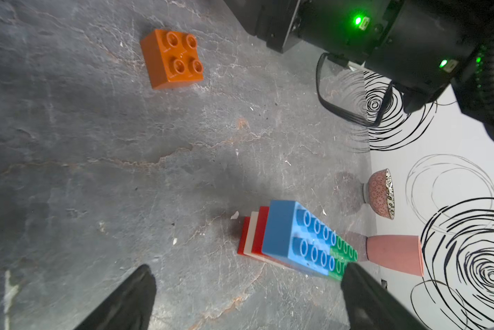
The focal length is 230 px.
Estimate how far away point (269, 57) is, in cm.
29.5
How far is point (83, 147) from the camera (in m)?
0.125
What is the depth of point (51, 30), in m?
0.119
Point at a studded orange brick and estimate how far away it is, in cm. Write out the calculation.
Location: (174, 65)
Edge pixels: (145, 63), (196, 51)
Apparent size = sqrt((196 - 145)^2 + (63 - 51)^2) = 52 px
Actual size ≈ 3.6 cm
Distance = focal length * actual size / apparent size = 230 * 3.6 / 52 = 15.9 cm
